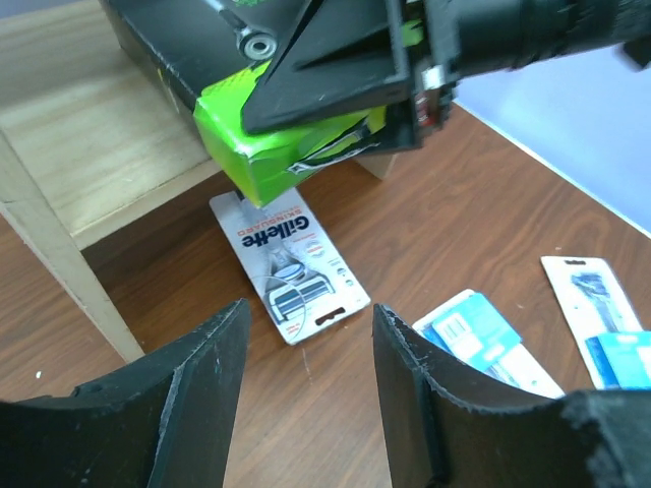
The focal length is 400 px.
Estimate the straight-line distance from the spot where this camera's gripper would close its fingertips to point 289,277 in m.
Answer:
0.283

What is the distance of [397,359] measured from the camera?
3.84 inches

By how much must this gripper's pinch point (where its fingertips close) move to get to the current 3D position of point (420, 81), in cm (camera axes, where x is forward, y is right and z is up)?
(3.5, 4.9, 10.1)

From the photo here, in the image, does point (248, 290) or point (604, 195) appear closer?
point (248, 290)

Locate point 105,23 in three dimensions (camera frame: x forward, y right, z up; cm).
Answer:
(29.8, -17.3, 17.0)

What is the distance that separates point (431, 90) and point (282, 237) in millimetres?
294

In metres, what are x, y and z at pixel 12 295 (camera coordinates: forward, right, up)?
(0.385, -0.314, -0.047)

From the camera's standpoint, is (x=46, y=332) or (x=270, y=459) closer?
(x=270, y=459)

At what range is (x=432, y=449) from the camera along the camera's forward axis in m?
0.067

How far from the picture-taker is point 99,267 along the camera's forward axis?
0.416 m

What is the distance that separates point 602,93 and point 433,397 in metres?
0.710

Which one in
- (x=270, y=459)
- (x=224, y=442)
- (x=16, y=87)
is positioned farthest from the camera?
(x=270, y=459)

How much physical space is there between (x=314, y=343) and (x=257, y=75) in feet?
0.928

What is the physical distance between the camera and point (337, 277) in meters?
0.440

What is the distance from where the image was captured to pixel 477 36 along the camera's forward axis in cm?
18.8

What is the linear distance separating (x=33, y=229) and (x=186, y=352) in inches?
5.41

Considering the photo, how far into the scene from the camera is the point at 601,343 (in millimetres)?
455

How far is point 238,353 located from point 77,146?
0.589ft

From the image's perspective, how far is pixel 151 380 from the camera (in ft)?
0.251

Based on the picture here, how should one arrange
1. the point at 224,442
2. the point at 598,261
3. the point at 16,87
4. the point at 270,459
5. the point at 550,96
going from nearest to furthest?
the point at 224,442 → the point at 16,87 → the point at 270,459 → the point at 598,261 → the point at 550,96

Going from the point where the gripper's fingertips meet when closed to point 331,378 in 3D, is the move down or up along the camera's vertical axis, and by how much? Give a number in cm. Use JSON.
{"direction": "down", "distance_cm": 10.8}

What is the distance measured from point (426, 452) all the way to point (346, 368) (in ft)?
1.137

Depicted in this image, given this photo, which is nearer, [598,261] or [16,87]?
[16,87]

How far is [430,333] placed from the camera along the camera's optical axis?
1.417 ft

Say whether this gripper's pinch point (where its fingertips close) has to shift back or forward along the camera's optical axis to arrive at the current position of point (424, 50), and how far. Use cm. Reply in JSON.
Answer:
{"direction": "forward", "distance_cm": 4.0}

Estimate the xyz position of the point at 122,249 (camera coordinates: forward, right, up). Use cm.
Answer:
(43.3, -23.0, -0.2)

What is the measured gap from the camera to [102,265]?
418 millimetres
